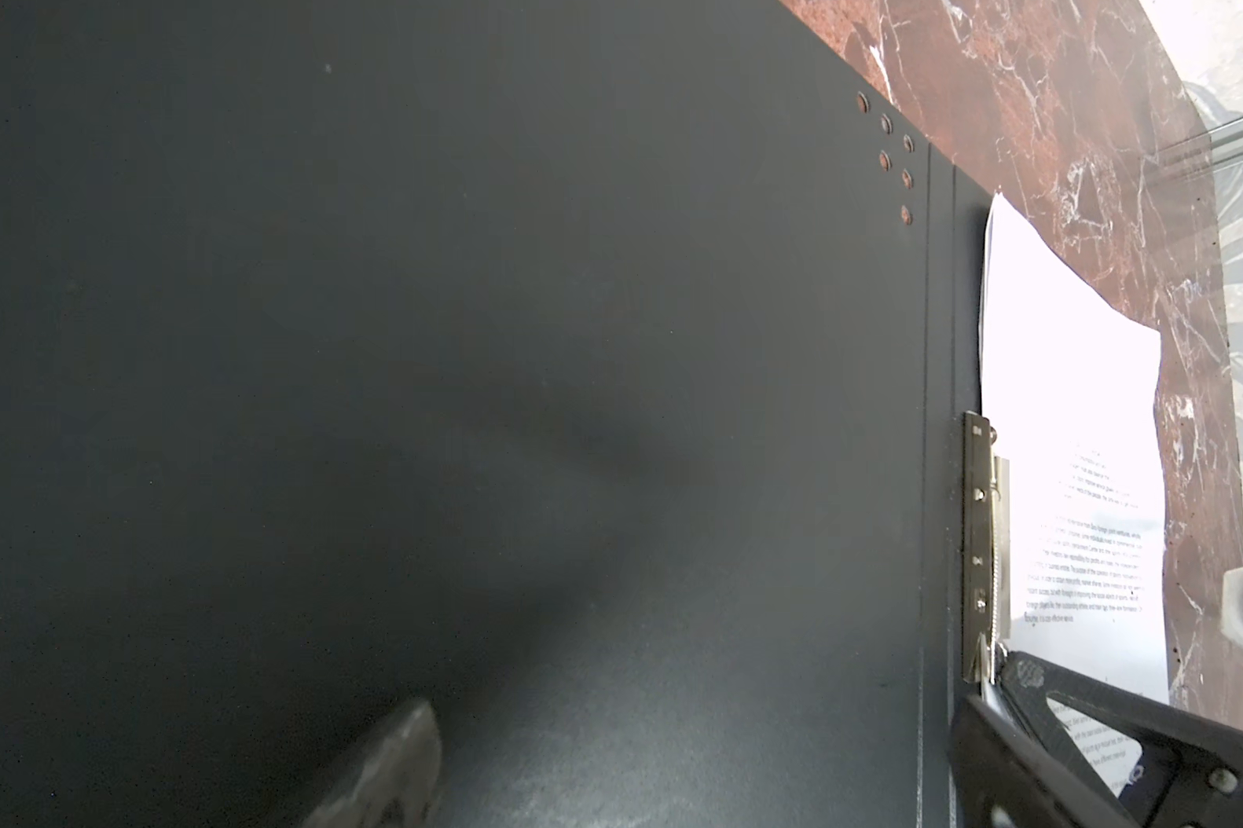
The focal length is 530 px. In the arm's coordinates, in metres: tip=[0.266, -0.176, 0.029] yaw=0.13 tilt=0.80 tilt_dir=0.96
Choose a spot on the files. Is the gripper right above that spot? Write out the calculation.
Files: pixel (1069, 384)
Spot straight below the gripper: (611, 686)
Error right in the image ~ 0.274 m
Error up in the image ~ 0.089 m
Image right, in the arm's axes = (cos(yaw), sin(yaw)) = (cos(0.13), sin(0.13)) = (0.992, 0.130)
Image up, in the arm's axes = (-sin(yaw), cos(yaw)) = (-0.130, 0.992)
Move = error right * image right + error up * image up = 0.274 * (0.992, 0.130) + 0.089 * (-0.130, 0.992) = (0.260, 0.124) m
Goal = tip + move = (0.266, -0.176) + (0.260, 0.124) = (0.526, -0.052) m
Length of the move = sqrt(0.260**2 + 0.124**2) = 0.288 m
Lined up (within 0.02 m)? 0.288 >= 0.02, so no
